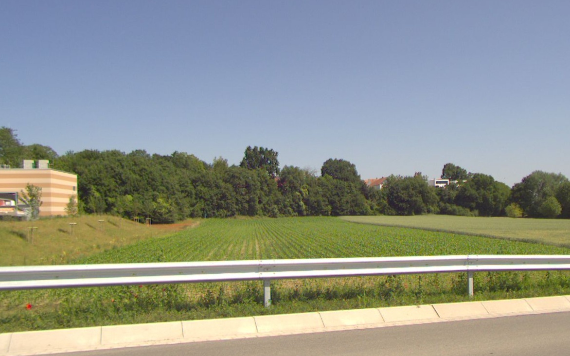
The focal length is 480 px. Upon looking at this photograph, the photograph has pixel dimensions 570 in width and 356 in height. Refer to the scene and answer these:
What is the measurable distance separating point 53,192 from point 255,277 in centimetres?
6884

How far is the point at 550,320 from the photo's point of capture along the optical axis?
683 cm

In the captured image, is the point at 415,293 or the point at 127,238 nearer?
the point at 415,293

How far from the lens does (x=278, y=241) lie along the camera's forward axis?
170 feet

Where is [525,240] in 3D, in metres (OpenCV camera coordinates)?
(27.13, 6.81, 53.29)

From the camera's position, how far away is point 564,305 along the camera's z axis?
322 inches

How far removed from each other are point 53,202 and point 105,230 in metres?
10.7

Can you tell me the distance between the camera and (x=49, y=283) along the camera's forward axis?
646cm

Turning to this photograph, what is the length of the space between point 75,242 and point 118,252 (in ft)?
32.0

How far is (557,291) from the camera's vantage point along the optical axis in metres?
9.09

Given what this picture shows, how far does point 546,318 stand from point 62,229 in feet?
178

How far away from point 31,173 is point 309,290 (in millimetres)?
68361

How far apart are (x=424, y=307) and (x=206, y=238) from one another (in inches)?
2021

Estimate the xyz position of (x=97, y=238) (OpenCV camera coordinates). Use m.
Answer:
(-21.91, 6.81, 56.00)

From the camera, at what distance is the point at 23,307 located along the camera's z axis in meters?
20.9

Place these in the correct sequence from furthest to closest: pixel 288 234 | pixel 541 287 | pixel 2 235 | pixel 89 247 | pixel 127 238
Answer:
pixel 288 234, pixel 127 238, pixel 89 247, pixel 2 235, pixel 541 287

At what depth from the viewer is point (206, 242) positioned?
178 feet

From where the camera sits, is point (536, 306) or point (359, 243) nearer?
point (536, 306)

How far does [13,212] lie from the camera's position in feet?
162

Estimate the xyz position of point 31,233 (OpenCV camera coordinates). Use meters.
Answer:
(-23.90, 5.09, 45.30)

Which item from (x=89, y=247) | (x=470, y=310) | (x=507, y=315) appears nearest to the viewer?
(x=507, y=315)

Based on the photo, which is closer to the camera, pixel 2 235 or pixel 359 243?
pixel 2 235

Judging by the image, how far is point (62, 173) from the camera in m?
71.8
